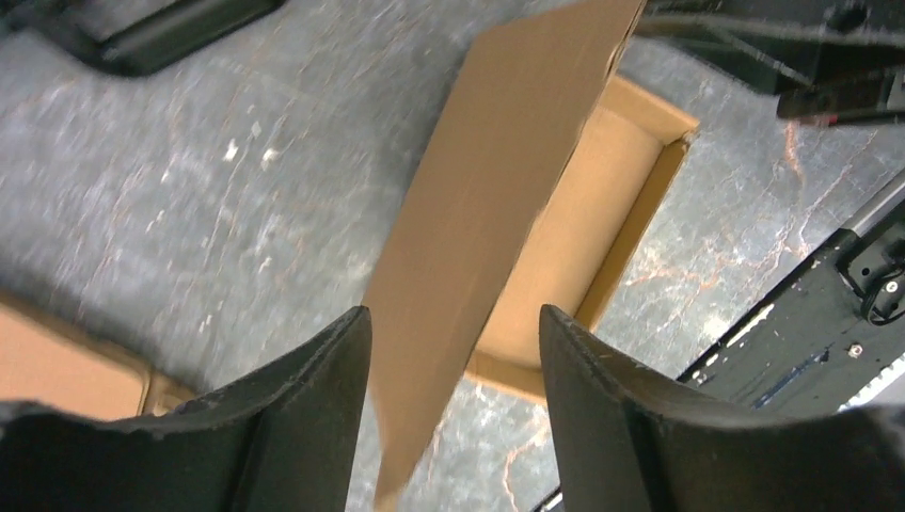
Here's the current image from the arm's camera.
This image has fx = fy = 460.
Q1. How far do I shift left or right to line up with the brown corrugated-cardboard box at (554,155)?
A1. 3.1 cm right

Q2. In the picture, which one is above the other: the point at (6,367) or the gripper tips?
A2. the gripper tips

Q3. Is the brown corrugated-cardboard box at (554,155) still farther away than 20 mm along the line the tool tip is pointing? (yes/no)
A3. yes

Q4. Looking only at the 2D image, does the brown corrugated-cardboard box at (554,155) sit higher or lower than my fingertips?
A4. higher

